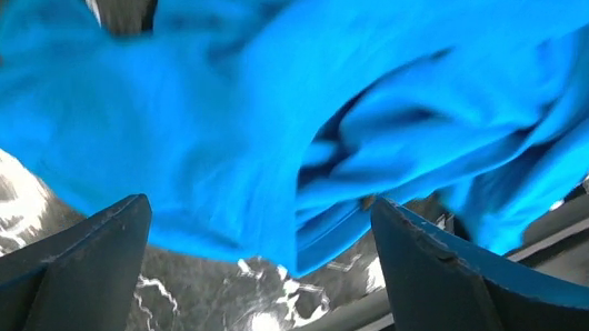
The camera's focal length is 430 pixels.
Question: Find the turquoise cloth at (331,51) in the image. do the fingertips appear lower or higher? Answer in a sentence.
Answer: The fingertips are lower in the image.

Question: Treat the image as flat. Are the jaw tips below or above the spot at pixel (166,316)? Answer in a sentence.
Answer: In the image, the jaw tips are above the spot at pixel (166,316).

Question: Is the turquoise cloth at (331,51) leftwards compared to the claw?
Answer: No

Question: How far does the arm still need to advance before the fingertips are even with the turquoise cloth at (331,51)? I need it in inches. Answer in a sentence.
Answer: Along the tool axis, the turquoise cloth at (331,51) sits beyond the tool tip by 2.8 inches.

